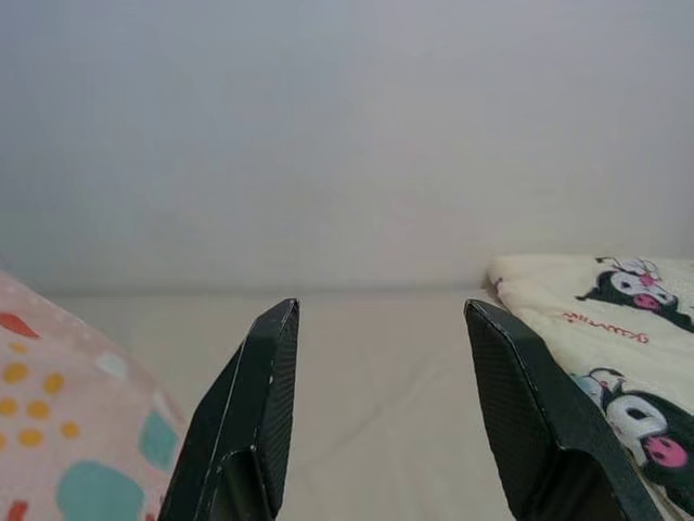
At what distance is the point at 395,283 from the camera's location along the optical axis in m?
1.001

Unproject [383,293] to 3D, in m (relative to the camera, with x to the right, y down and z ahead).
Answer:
(0.076, 0.085, 0.961)

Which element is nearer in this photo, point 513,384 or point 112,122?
point 513,384

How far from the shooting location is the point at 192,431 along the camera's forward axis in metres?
0.069

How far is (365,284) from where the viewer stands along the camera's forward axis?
3.252 feet

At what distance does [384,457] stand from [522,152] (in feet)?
2.182

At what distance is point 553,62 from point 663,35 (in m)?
0.225

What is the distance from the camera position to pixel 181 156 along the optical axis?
0.838 m

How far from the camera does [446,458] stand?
589mm

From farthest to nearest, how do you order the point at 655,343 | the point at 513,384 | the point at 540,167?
1. the point at 540,167
2. the point at 655,343
3. the point at 513,384

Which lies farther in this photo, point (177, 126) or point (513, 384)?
point (177, 126)

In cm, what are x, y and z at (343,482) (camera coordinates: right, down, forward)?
(-0.7, 28.5, 54.6)

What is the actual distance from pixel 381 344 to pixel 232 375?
0.739m

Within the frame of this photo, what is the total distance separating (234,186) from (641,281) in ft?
2.903

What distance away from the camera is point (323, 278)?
0.971 m

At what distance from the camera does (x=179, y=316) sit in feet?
2.721

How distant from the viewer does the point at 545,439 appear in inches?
2.68

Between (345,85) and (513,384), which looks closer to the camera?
(513,384)

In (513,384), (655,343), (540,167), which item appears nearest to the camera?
(513,384)

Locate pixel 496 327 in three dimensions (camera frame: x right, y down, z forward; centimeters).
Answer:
(3.0, 1.5, 8.9)

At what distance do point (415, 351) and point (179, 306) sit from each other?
1.527 feet

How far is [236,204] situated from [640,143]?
870mm

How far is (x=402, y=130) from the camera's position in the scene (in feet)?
2.843
